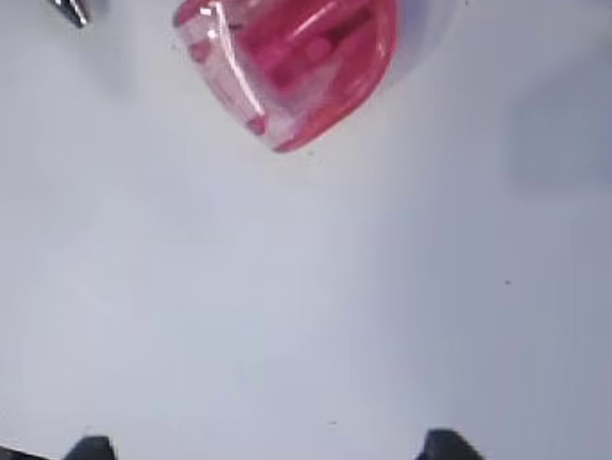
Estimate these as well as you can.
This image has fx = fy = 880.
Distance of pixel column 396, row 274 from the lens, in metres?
0.205 metres, roughly.
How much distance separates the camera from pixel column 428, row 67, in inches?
About 7.3 inches from the camera.
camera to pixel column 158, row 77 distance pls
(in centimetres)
About 19.2 centimetres.
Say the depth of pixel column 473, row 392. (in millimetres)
I'd say 216 millimetres.
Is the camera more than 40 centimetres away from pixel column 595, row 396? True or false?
false
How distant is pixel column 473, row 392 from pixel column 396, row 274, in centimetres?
The distance is about 3.7 centimetres.
